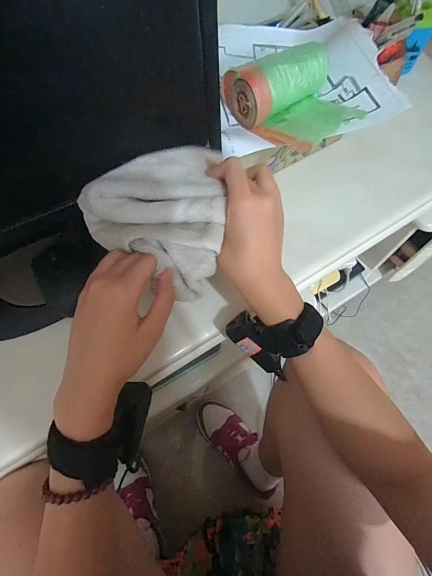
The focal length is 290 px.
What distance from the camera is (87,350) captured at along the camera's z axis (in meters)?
0.229

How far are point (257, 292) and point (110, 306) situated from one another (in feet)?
0.434

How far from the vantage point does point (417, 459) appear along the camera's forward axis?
0.247 metres

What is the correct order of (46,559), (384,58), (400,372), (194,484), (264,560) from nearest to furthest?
(46,559) → (264,560) → (384,58) → (194,484) → (400,372)

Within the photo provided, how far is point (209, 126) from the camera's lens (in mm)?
319

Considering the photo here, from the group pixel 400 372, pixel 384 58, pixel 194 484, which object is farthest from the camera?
pixel 400 372

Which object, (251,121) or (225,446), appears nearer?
(251,121)

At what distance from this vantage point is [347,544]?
0.328m

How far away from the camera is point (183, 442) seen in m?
0.731

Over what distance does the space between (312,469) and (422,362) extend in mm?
706

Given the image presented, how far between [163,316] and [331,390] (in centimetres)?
17.3

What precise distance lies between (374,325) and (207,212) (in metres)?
0.827

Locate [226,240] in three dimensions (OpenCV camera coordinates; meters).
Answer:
(0.010, -0.045, 0.277)

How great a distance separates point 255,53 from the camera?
41.5 cm

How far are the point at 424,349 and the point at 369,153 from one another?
2.142ft

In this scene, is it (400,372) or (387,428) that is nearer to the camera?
(387,428)

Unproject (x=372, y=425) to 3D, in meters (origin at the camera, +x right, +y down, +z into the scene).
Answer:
(0.140, 0.123, 0.261)

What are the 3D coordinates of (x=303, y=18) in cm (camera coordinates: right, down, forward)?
(13.7, -42.0, 45.4)

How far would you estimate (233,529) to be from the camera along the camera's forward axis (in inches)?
20.26

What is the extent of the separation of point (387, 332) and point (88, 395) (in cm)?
91.5

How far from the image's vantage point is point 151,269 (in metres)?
0.252

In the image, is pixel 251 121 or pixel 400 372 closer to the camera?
pixel 251 121

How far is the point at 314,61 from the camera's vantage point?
0.367 meters
